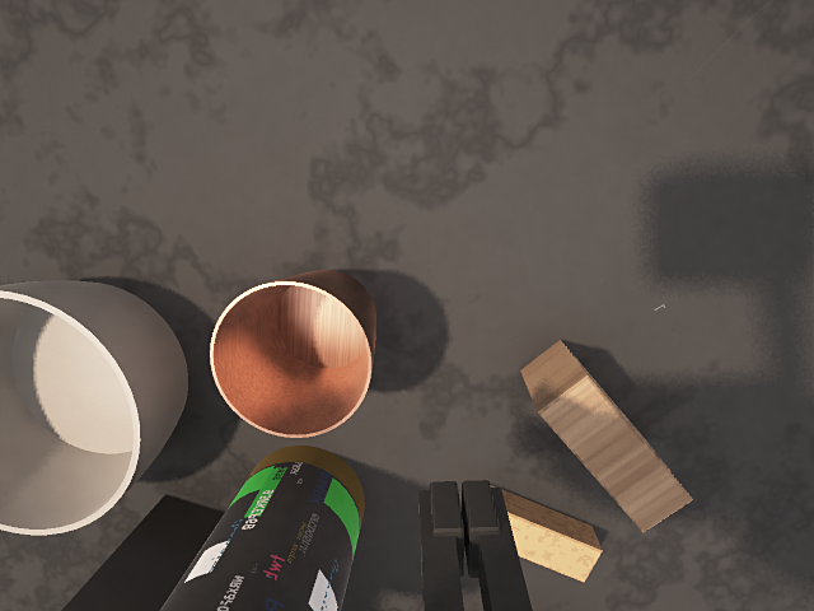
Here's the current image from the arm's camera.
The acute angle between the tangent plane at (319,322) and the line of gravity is 90 degrees.
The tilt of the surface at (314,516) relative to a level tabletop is 90 degrees.
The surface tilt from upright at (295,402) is 5 degrees.
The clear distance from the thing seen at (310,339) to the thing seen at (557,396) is 59 mm.
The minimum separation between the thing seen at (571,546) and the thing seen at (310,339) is 79 mm.
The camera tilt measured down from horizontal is 77 degrees.
